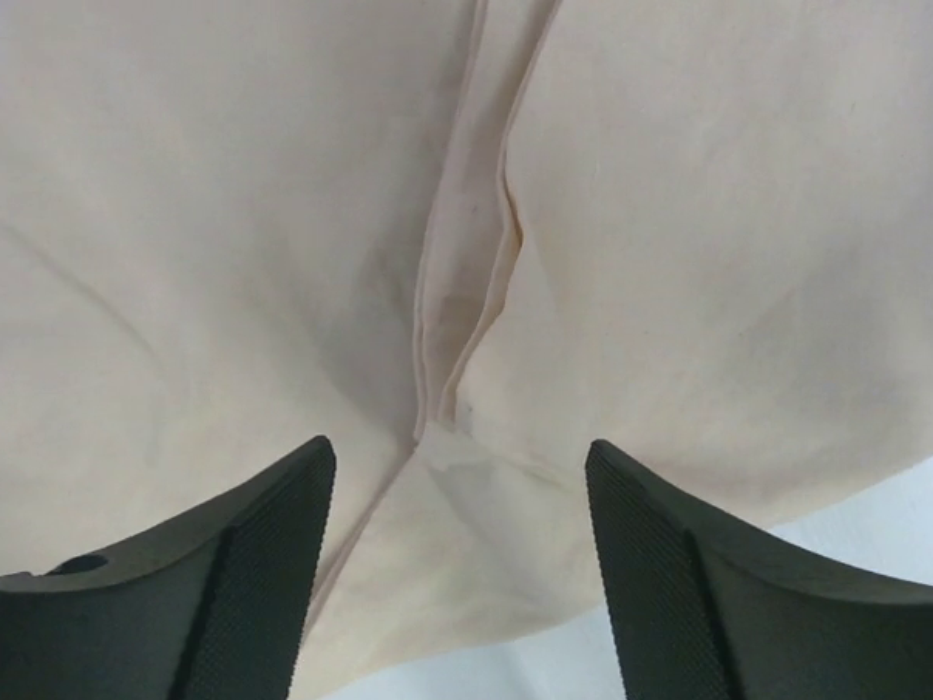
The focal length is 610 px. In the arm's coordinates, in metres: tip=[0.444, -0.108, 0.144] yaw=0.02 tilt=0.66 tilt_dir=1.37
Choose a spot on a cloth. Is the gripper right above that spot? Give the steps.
Cloth: at (677, 258)
Spot straight below the gripper: (415, 364)
Error right in the image ~ 0.110 m
Error up in the image ~ 0.047 m
Image right, in the arm's axes = (cos(yaw), sin(yaw)) = (cos(0.02), sin(0.02)) = (1.000, 0.020)
Image up, in the arm's axes = (-sin(yaw), cos(yaw)) = (-0.020, 1.000)
Move = error right * image right + error up * image up = 0.110 * (1.000, 0.020) + 0.047 * (-0.020, 1.000) = (0.109, 0.049) m
New position = tip + move = (0.444, -0.108) + (0.109, 0.049) = (0.553, -0.059) m
Length of the move = sqrt(0.109**2 + 0.049**2) = 0.120 m
Lined up (within 0.02 m)? 0.120 >= 0.02, so no
